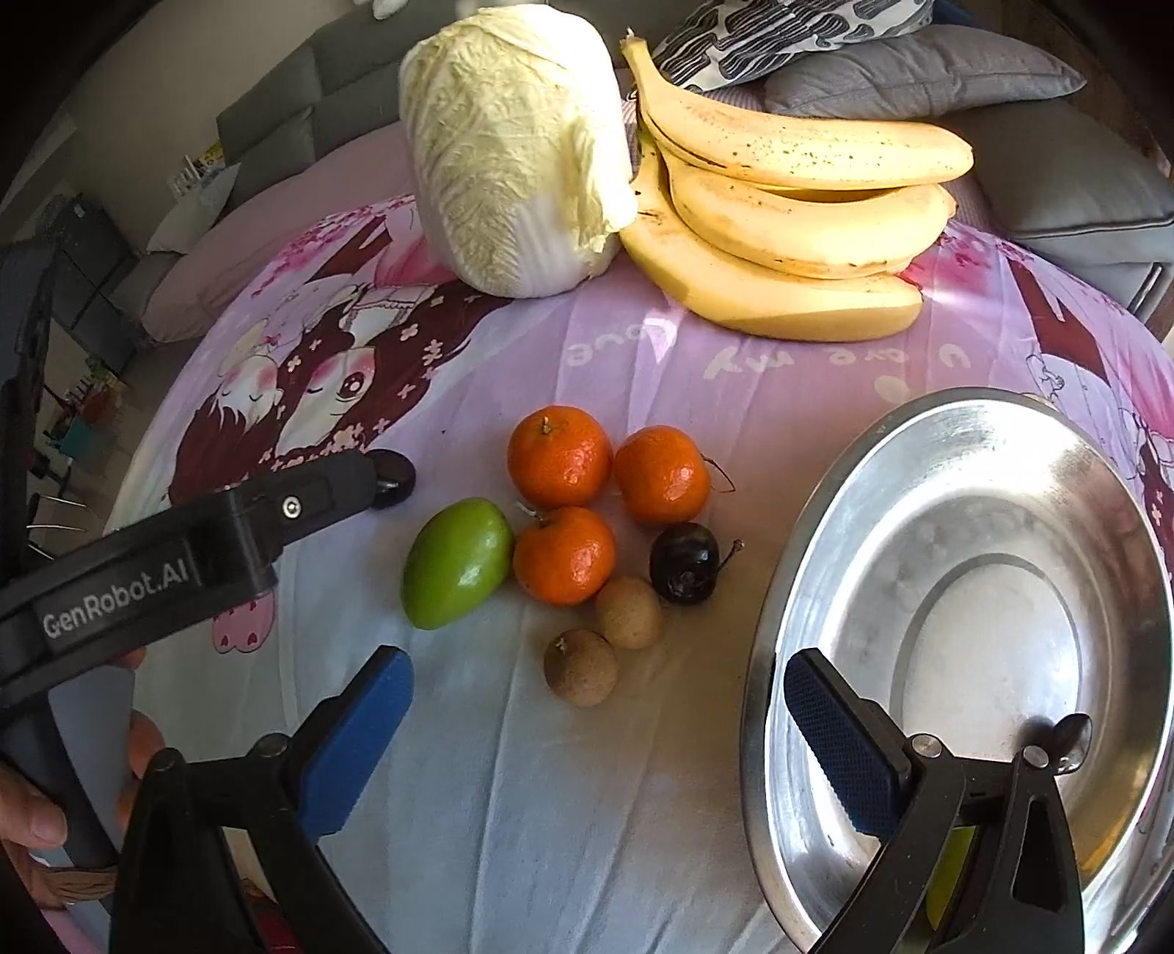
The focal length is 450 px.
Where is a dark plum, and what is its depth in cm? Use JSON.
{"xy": [684, 562], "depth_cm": 14.5}
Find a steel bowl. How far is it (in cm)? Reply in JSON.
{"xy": [968, 514], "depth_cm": 14.2}
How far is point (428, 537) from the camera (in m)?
0.158
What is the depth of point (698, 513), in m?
0.159
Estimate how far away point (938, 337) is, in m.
0.179
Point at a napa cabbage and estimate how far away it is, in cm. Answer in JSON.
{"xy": [513, 139], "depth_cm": 12.8}
